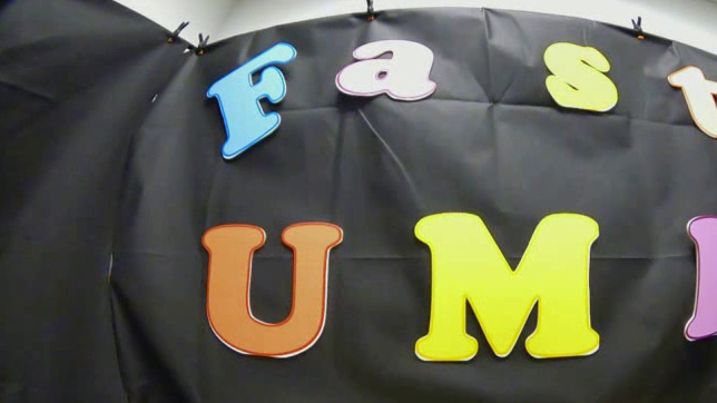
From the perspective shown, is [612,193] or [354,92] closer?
[612,193]

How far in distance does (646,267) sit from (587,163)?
0.864 feet

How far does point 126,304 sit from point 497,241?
0.760 m

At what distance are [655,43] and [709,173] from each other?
0.484 m

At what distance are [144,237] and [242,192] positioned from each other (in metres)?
0.249

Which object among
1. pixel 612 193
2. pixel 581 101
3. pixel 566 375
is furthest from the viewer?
pixel 581 101

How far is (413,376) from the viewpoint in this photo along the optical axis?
0.519 meters

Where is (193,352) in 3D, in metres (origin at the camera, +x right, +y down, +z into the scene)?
(-0.351, 0.313, 0.606)

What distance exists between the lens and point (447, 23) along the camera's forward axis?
31.29 inches

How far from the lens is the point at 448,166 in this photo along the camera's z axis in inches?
25.39

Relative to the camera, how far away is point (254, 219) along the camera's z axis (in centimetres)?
68.2

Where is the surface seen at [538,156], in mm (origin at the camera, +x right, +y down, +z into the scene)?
(335, -113, 621)

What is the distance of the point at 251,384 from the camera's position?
1.857ft

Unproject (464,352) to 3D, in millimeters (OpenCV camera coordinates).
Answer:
(172, 281, 518)

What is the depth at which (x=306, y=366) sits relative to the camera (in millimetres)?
562

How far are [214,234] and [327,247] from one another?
0.816 ft

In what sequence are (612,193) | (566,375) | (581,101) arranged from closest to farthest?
(566,375) → (612,193) → (581,101)

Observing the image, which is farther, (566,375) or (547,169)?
(547,169)

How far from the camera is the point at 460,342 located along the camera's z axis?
52.6cm

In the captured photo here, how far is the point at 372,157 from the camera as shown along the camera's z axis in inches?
26.89

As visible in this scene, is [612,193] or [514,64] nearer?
[612,193]

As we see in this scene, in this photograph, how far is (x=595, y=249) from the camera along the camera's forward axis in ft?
1.748

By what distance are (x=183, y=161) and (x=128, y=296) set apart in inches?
13.81
